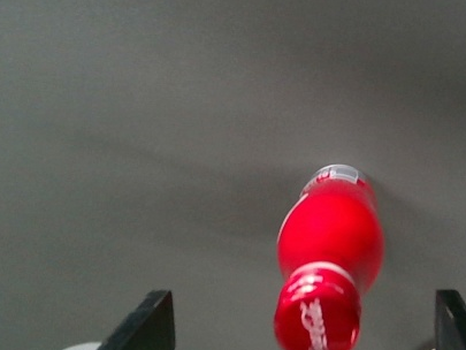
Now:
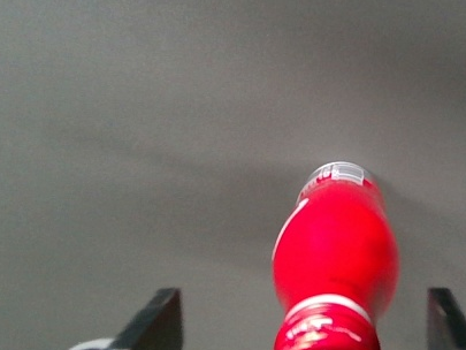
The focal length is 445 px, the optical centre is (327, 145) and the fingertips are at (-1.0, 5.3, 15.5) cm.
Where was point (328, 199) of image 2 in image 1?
[325, 194]
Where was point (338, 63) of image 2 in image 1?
[337, 78]
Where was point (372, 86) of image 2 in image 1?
[367, 98]
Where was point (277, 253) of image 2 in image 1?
[282, 236]
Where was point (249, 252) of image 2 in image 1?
[256, 244]
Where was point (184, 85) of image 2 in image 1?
[200, 96]
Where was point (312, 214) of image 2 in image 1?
[311, 205]
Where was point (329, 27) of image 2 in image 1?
[329, 45]
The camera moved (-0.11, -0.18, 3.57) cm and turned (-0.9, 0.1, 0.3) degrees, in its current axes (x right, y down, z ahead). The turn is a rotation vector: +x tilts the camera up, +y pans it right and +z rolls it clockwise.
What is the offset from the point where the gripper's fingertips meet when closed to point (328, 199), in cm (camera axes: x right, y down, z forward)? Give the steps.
Match in image 1: (325, 194)
Lens distortion: small
Corrected for the turn = (325, 194) rotated by (0.9, -0.1, -0.3) degrees = (324, 187)
Shift in y = 187 - 199 = -12 px
Pixels from centre = 187 - 145 = 42 px
Depth = (focal length · move down - pixels from centre · move ahead) / shift = (445 · (-0.18) - 42 · 3.57) / (-12) = (-80.1 - 149.94) / (-12) = -230.04 / (-12) = 19.2 cm
Right of the camera = (x - centre x) · depth / focal length = (328 - 327) · 19.2 / 445 = 0.0 cm
Down from the camera = (y - centre y) · depth / focal length = (199 - 145) · 19.2 / 445 = 2.3 cm
Offset = (right, down, depth) - fingertips = (0.0, 2.3, 19.2) - (-1.0, 5.3, 15.5) = (1.0, -3.0, 3.7) cm
Would closing now pinch that exact spot? no
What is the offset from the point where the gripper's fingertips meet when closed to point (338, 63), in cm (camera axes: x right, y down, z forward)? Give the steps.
Match in image 1: (337, 78)
Lens distortion: small
Corrected for the turn = (337, 78) rotated by (0.9, -0.1, -0.3) degrees = (336, 71)
Shift in y = 71 - 63 = 8 px, too small to triangulate
Depth ≈ 27.9 cm
Right of the camera = (x - centre x) · depth / focal length = (338 - 327) · 27.9 / 445 = 0.7 cm
Down from the camera = (y - centre y) · depth / focal length = (63 - 145) · 27.9 / 445 = -5.1 cm
Offset = (right, down, depth) - fingertips = (0.7, -5.1, 27.9) - (-1.0, 5.3, 15.5) = (1.7, -10.4, 12.4) cm
Would closing now pinch that exact spot? no
